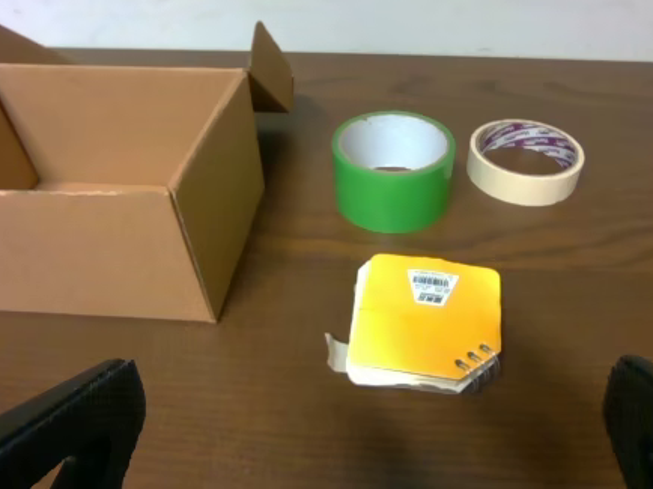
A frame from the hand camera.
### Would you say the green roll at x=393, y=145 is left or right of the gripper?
right

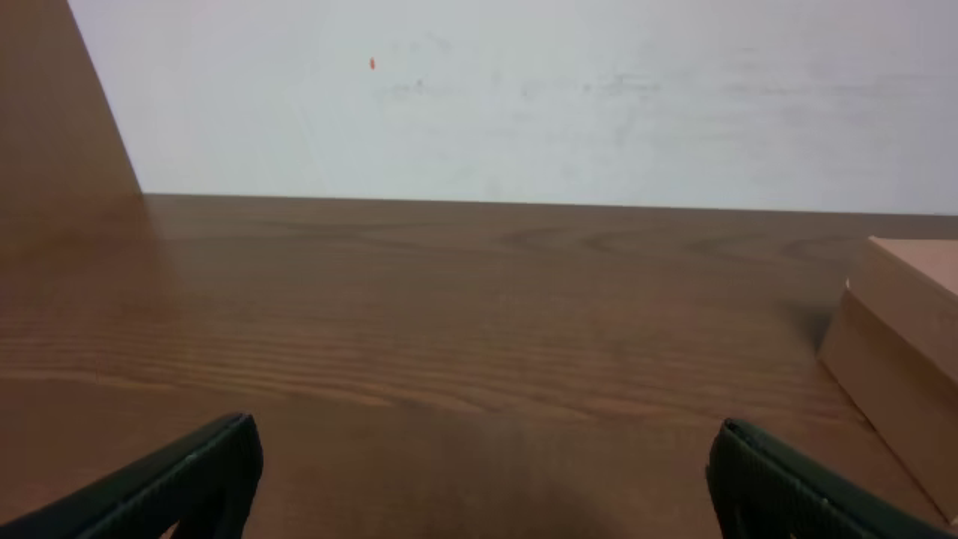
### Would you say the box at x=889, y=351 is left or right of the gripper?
right

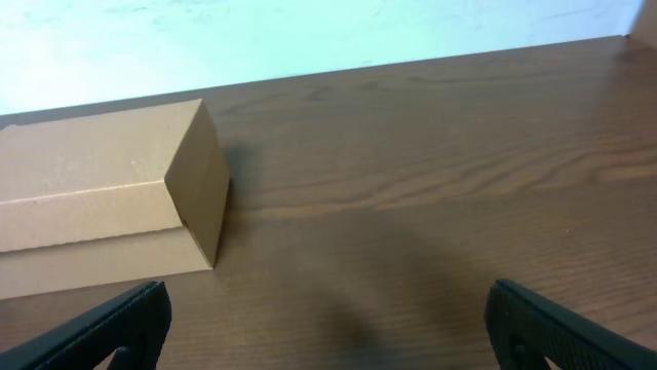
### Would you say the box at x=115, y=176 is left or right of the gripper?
left

